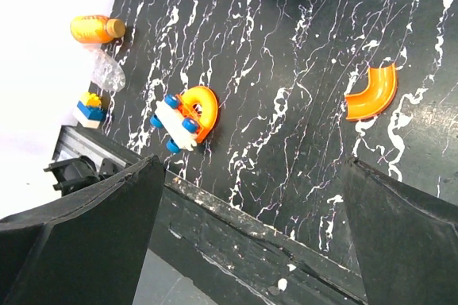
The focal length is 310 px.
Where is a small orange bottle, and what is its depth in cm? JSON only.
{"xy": [89, 29], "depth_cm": 69.2}
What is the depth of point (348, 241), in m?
0.395
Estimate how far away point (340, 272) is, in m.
0.397
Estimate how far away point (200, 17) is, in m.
0.592
